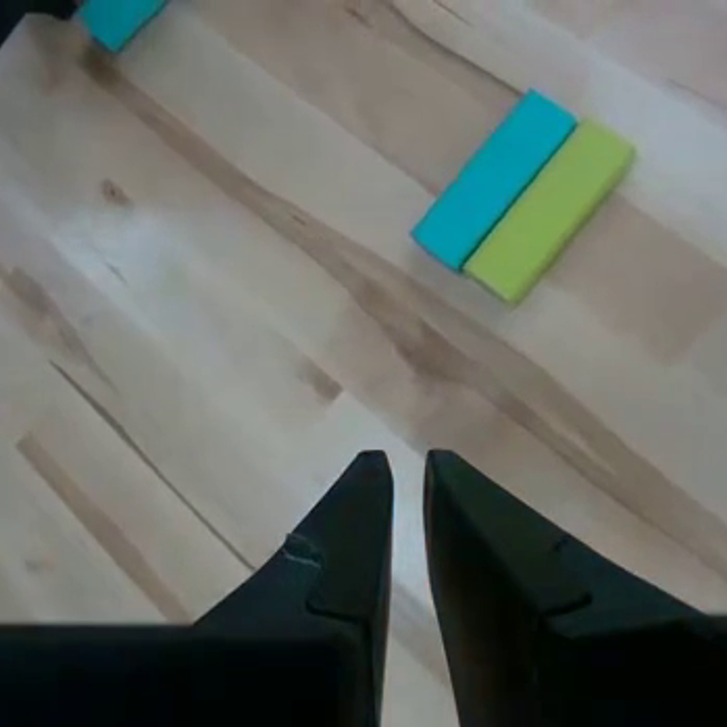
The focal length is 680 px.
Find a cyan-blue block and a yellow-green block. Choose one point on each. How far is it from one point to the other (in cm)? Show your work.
Cyan-blue block: at (521, 144), depth: about 26.9 cm
Yellow-green block: at (582, 173), depth: about 26.1 cm
Gap in the image plane: about 2.6 cm
Depth gap = 26.9 - 26.1 = 0.8 cm
Distance = sqrt(gap in the image plane^2 + depth gap^2) = sqrt(2.6^2 + 0.8^2) = 2.7 cm
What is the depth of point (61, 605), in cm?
31.9
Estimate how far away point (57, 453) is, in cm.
32.8
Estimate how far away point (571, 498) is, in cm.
26.3
